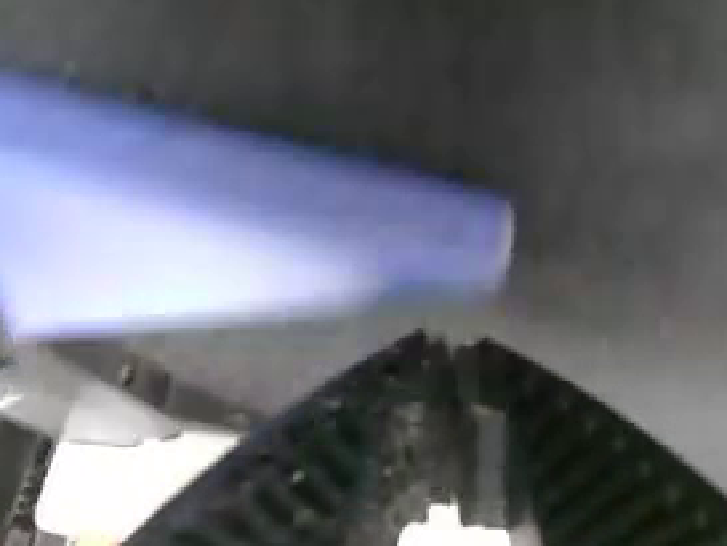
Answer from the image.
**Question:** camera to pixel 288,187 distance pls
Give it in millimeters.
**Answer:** approx. 95 millimetres

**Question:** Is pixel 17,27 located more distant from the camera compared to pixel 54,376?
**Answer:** no

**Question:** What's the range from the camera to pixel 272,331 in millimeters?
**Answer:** approx. 146 millimetres

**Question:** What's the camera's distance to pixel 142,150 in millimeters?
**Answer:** approx. 95 millimetres

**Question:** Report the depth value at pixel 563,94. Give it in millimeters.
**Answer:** approx. 81 millimetres

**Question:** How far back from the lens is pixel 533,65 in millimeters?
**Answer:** approx. 78 millimetres

